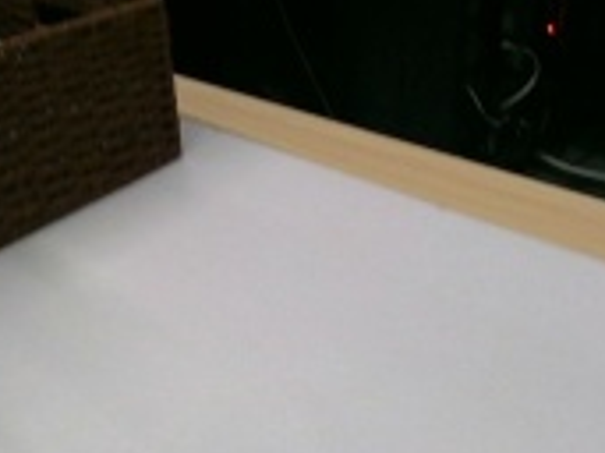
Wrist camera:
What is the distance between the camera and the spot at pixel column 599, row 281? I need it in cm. 41.5 cm from the camera.
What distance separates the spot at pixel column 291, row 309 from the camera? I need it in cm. I'd say 40.8 cm.
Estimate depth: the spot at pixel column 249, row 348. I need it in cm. Maybe 38.4 cm.
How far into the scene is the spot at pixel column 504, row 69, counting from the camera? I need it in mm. The spot at pixel column 504, row 69 sits about 1740 mm away.
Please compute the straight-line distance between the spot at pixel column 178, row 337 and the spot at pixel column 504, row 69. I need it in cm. About 149.8 cm, straight-line.
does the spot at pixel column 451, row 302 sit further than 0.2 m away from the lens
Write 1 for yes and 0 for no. 1
